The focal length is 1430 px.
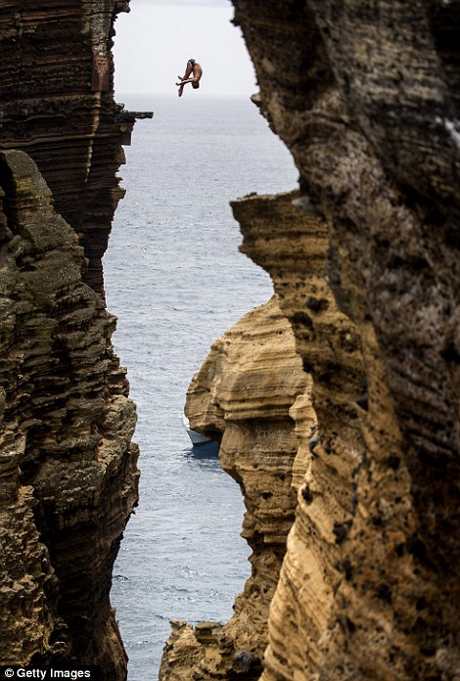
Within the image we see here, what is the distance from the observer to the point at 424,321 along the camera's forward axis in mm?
10945

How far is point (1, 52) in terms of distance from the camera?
104 feet

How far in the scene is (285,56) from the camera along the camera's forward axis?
1246 cm

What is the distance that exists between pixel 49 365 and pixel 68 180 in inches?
259

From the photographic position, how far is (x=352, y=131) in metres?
11.6

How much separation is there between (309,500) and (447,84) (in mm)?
5602

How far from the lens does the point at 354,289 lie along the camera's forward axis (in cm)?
1198

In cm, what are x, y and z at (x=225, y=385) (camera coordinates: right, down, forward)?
(-8, 79, 2484)

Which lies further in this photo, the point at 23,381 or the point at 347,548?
the point at 23,381

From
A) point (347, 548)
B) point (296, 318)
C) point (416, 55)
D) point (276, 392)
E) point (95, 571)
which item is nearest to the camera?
point (416, 55)

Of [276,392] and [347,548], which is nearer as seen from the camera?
[347,548]

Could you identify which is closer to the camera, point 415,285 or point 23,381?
point 415,285

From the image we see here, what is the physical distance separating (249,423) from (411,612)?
524 inches

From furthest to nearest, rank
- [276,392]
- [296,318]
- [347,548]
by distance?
1. [276,392]
2. [296,318]
3. [347,548]

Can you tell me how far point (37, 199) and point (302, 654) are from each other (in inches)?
664

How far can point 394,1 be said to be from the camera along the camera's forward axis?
34.1ft

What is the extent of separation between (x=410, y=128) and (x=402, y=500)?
10.4 ft

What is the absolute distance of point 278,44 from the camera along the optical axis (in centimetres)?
1245

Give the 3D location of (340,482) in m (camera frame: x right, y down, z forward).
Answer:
(1.10, 1.42, 14.25)

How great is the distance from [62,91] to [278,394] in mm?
11920

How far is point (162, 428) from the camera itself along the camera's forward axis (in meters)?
62.4

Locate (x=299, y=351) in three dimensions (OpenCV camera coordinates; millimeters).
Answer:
(741, 119, 15148)

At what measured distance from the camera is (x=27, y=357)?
28234 millimetres
